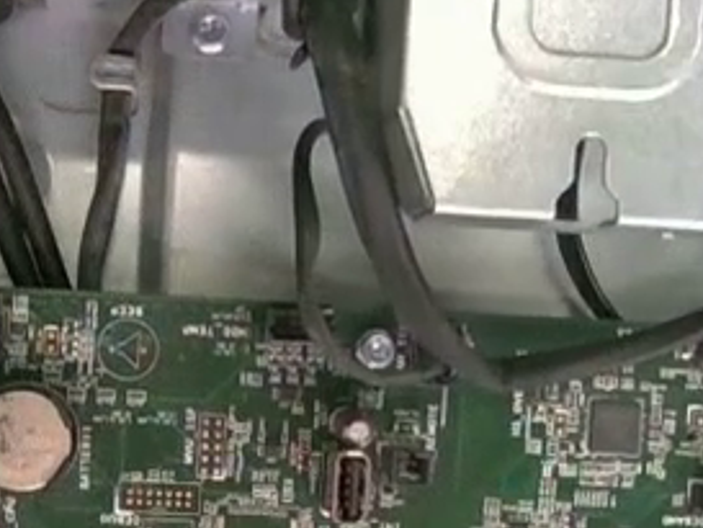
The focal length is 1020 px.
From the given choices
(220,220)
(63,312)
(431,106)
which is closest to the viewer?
(431,106)

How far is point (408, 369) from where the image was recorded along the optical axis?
215 mm

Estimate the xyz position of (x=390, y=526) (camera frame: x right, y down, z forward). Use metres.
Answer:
(0.008, 0.055, 0.212)

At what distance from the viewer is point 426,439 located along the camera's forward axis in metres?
0.215

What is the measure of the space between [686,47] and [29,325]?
129 millimetres

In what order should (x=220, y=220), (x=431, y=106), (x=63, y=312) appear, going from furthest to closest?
(x=220, y=220) > (x=63, y=312) > (x=431, y=106)

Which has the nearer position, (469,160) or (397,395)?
(469,160)

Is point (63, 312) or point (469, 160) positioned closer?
point (469, 160)

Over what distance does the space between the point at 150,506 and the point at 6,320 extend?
0.048 meters

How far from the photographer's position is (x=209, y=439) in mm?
206

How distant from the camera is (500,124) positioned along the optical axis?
0.439 feet

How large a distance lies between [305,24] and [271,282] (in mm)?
85

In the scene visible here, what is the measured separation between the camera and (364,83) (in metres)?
0.140

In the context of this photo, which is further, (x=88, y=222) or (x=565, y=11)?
(x=88, y=222)

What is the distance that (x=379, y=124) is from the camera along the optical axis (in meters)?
0.140

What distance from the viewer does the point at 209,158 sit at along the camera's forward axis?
8.83 inches

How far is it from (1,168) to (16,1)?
0.122 feet

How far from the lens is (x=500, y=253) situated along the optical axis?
0.765 ft

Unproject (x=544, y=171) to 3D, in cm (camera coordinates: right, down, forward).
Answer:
(2.4, -1.1, 13.5)

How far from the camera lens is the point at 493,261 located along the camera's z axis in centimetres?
23.3

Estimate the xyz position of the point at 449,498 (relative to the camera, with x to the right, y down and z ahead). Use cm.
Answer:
(2.0, 4.9, 21.5)

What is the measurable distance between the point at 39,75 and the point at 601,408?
0.140m

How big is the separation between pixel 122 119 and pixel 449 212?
11.0 cm
